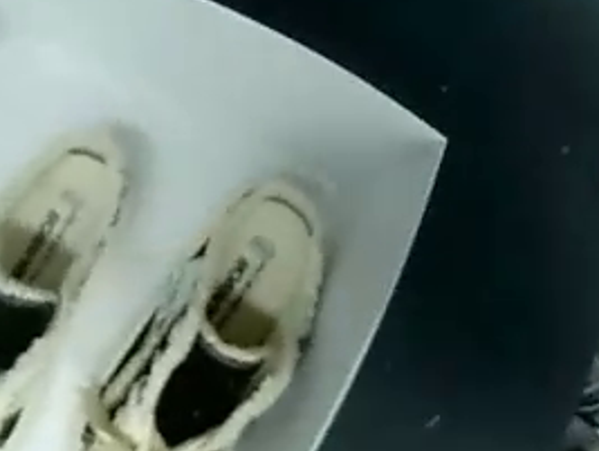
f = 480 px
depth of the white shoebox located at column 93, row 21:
0.261 m
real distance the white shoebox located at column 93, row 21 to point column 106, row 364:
0.235 m
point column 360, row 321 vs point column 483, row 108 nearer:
point column 360, row 321
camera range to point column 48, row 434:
0.283 m
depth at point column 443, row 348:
0.395 m
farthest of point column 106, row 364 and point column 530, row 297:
point column 530, row 297
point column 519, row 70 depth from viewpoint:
0.463 m
